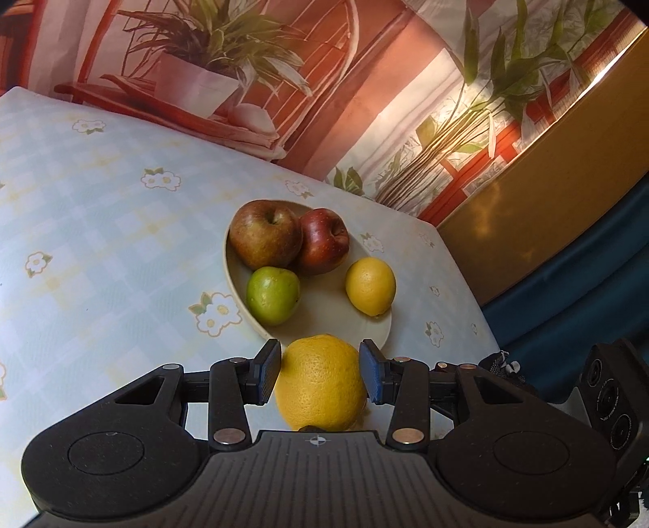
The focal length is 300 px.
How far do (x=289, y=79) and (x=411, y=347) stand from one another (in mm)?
439

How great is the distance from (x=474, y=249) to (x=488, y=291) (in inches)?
6.33

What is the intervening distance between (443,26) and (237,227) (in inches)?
18.85

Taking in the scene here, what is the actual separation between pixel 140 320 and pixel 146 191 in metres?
0.14

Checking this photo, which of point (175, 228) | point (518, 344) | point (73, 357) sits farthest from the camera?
point (518, 344)

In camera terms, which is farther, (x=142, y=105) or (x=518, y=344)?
(x=518, y=344)

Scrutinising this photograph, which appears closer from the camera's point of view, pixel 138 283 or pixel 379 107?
pixel 138 283

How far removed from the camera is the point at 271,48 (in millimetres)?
360

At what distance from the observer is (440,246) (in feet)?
2.06

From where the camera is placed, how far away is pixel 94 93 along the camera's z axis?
1.091 feet

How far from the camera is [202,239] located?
27.4 centimetres

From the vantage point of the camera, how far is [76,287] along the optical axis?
0.574ft

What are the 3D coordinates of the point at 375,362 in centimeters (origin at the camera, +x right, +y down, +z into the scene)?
(2.4, 3.7, 12.2)

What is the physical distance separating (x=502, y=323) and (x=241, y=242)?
33.59 inches

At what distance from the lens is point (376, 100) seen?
480 mm

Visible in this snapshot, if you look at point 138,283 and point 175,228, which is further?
point 175,228

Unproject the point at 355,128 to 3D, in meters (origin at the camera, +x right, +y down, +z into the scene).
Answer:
(0.071, -0.277, 0.529)

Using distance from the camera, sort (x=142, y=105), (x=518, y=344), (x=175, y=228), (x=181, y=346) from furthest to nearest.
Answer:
(x=518, y=344), (x=142, y=105), (x=175, y=228), (x=181, y=346)

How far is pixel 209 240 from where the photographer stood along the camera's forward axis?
0.28 m

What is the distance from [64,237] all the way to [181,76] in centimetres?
32.9

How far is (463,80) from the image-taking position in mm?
450

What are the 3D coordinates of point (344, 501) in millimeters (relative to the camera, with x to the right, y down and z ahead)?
(5, 40, 43)

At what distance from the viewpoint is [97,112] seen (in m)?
0.28
